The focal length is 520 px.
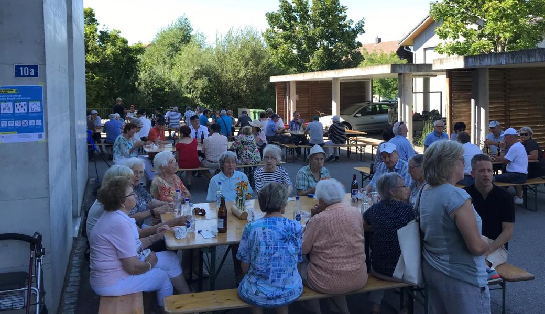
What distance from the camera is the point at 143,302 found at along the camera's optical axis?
4379 mm

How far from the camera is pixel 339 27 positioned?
119 feet

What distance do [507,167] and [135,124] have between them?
640 cm

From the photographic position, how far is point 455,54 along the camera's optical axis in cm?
2434

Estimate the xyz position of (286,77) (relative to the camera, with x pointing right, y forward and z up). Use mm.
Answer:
(662, 23953, 3670)

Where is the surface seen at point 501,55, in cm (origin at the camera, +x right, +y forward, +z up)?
(502, 1145, 224)

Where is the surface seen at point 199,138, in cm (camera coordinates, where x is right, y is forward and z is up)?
(-177, 1269, 45)

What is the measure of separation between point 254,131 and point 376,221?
911cm

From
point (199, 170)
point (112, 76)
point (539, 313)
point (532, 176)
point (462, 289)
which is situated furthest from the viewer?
point (112, 76)

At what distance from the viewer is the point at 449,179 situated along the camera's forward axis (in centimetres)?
308

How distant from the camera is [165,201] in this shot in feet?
18.5

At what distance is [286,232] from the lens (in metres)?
3.68

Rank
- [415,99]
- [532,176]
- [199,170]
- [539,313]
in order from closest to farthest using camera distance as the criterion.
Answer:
[539,313] → [532,176] → [199,170] → [415,99]

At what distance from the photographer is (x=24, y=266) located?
4.15 metres

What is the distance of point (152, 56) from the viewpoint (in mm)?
60062

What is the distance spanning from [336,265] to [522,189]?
6.17m

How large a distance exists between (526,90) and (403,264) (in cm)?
1207

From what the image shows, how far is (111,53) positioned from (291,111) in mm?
13187

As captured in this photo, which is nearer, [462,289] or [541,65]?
[462,289]

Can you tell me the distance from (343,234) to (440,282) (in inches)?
33.9

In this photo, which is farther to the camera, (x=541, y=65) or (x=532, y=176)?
(x=541, y=65)

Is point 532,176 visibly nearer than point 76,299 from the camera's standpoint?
No

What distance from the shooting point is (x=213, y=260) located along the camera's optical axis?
14.8ft
